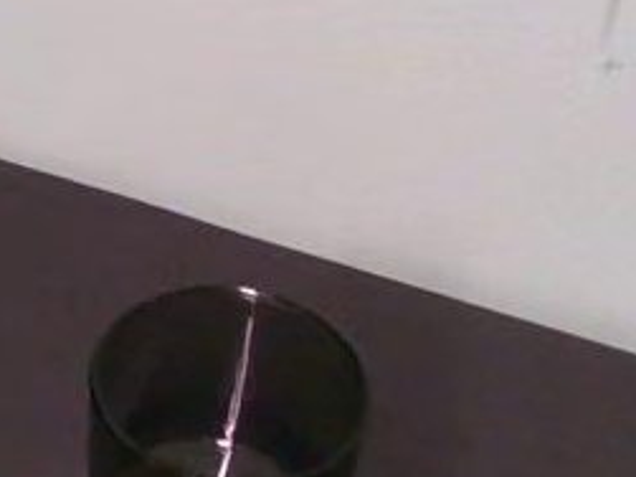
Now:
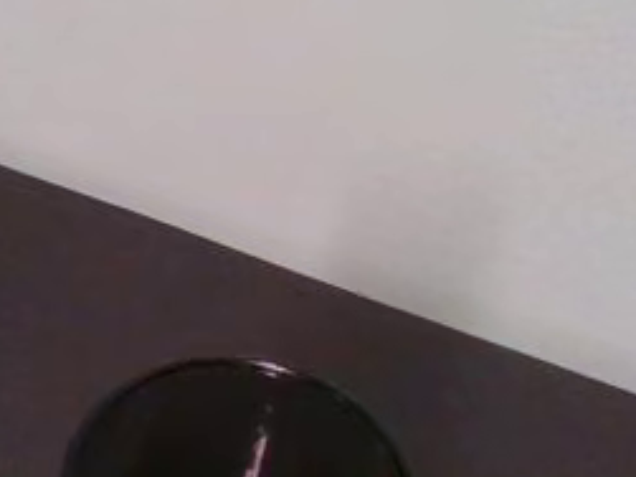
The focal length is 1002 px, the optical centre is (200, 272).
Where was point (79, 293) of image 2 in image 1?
[63, 254]
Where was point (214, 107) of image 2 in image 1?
[172, 96]
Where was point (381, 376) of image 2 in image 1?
[318, 313]
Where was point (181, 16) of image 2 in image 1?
[141, 20]
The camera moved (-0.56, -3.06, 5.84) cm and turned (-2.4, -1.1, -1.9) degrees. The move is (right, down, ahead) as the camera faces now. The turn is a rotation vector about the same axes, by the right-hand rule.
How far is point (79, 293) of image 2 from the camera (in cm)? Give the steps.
Same point in image 1: (63, 254)
Lens distortion: small
Without the rotation = (63, 254) rotated by (2.4, 1.1, 1.9) degrees = (84, 208)
Disparity in y = 208 - 293 = -85 px
Pixels from centre = 208 - 272 = -64 px
Depth = (focal length * move down - pixels from centre * move ahead) / disparity = (1002 * (-3.06) - (-64) * 5.84) / (-85) = (-3066.12 - (-373.76)) / (-85) = -2692.36 / (-85) = 31.7 cm
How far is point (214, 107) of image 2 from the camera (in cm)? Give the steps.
Same point in image 1: (172, 96)
Lens distortion: small
Without the rotation = (172, 96) rotated by (2.4, 1.1, 1.9) degrees = (198, 52)
Disparity in y = 52 - 107 = -55 px
Pixels from centre = 52 - 272 = -220 px
Depth = (focal length * move down - pixels from centre * move ahead) / disparity = (1002 * (-3.06) - (-220) * 5.84) / (-55) = (-3066.12 - (-1284.8)) / (-55) = -1781.32 / (-55) = 32.4 cm
